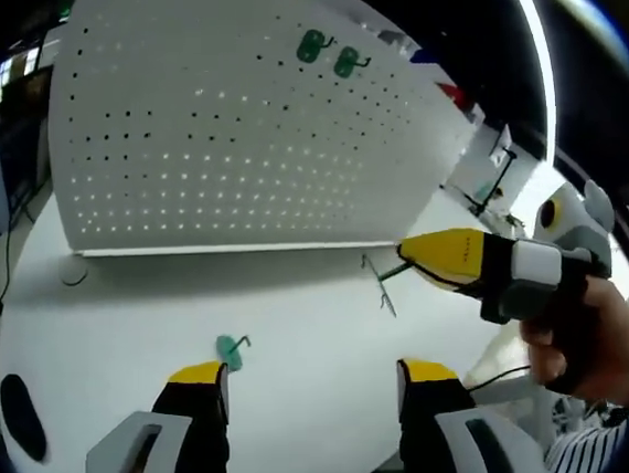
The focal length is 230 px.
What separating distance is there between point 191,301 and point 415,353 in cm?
35.7

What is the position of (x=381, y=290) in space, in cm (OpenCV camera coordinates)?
(12.9, 10.2, 43.2)

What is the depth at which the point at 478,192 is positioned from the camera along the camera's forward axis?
1767 millimetres

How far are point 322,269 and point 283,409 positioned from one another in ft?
0.83

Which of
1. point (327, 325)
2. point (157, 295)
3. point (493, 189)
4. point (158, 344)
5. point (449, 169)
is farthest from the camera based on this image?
point (493, 189)

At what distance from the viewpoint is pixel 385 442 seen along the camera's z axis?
0.647ft

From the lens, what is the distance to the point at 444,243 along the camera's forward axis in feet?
0.37

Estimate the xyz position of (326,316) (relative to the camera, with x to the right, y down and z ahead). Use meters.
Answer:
(0.017, 0.118, 0.334)

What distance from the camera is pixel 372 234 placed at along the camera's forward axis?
1.704 feet

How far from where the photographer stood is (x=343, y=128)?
0.30 metres

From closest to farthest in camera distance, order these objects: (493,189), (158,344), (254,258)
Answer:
(158,344)
(254,258)
(493,189)

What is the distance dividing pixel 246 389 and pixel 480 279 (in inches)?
9.56

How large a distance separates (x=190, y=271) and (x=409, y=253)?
0.29m

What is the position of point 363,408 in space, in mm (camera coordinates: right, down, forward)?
(63, 214, 232)

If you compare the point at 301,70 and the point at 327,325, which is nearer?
the point at 301,70

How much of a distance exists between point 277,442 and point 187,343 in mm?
151

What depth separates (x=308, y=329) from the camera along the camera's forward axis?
0.30 m

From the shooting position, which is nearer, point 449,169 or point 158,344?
point 158,344

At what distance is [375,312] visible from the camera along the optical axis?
37.8cm

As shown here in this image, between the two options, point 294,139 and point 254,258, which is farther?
point 254,258

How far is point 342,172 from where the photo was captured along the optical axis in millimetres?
361

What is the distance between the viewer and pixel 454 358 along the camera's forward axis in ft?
1.15

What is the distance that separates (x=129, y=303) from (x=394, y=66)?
18.74 inches
